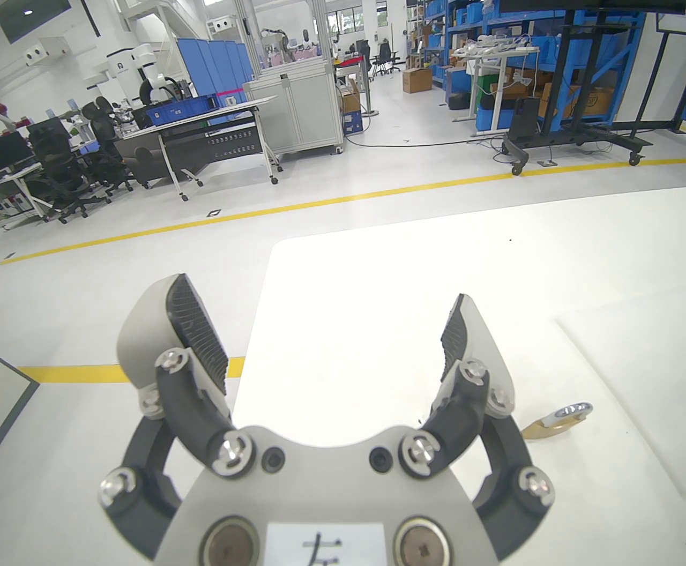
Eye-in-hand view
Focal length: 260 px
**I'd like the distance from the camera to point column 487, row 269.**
~0.377 metres

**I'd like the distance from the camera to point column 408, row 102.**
~3.997 metres

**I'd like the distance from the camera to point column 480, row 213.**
~0.472 metres

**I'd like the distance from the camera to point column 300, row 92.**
~2.543 metres

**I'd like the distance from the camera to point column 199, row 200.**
~2.702 metres

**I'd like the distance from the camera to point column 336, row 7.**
~4.963 metres

